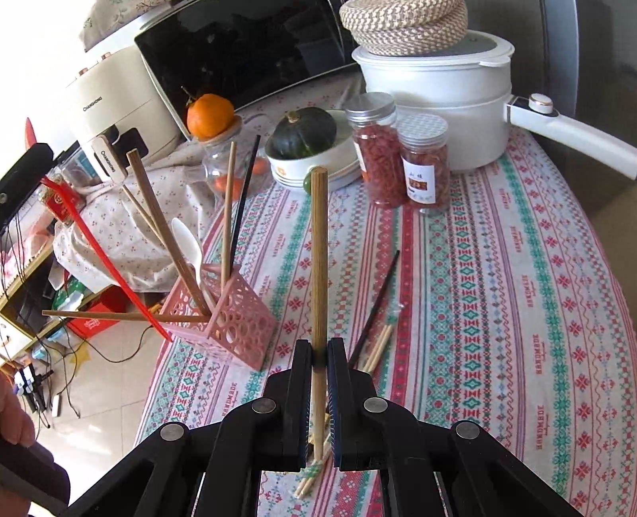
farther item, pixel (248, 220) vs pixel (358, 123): pixel (248, 220)
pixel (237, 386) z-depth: 12 inches
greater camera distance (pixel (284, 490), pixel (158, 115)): pixel (158, 115)
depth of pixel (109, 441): 24 inches
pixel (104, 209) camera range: 21 inches
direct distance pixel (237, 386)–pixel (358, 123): 13 inches
